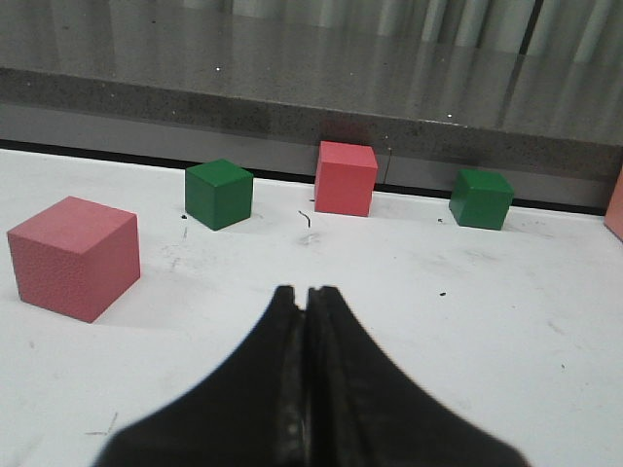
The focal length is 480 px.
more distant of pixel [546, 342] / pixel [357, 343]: pixel [546, 342]
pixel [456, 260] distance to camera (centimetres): 47
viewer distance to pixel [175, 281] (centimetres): 39
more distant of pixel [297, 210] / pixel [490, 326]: pixel [297, 210]
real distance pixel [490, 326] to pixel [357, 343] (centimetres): 34
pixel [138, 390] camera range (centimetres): 30
